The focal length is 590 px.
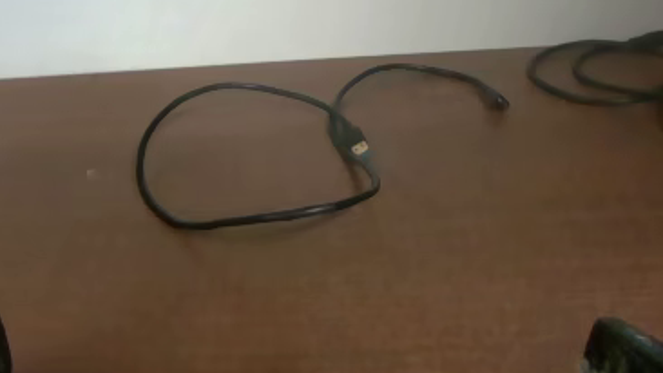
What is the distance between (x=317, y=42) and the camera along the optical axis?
60.8cm

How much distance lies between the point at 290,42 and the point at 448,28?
0.166m

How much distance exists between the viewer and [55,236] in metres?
0.387

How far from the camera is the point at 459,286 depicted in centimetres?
34.4

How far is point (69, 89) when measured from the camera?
0.576 meters

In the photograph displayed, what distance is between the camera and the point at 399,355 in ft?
1.003

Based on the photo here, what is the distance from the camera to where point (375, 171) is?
44.2 cm

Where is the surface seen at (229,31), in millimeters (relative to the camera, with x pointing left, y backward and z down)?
(106, -592, -160)

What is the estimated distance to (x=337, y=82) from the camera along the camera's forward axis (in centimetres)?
57.0

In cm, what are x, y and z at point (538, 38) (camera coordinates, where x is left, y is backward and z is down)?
(-22.0, -62.6, -15.8)

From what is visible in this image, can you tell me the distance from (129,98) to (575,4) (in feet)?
1.517

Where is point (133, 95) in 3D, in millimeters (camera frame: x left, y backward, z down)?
(194, -560, -89)

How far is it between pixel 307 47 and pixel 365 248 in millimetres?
305

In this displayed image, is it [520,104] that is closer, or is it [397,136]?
[397,136]

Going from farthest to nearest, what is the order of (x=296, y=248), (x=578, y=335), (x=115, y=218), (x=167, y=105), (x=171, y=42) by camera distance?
(x=171, y=42) > (x=167, y=105) > (x=115, y=218) > (x=296, y=248) > (x=578, y=335)

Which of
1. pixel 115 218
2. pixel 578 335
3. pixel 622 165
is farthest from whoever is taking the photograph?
pixel 622 165

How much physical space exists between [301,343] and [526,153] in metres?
0.245

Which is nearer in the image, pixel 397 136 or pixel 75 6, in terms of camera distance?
pixel 397 136

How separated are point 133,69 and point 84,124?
0.114m

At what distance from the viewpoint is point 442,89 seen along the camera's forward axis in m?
0.553

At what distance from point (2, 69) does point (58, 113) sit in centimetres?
12.3

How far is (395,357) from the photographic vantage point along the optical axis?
0.305m
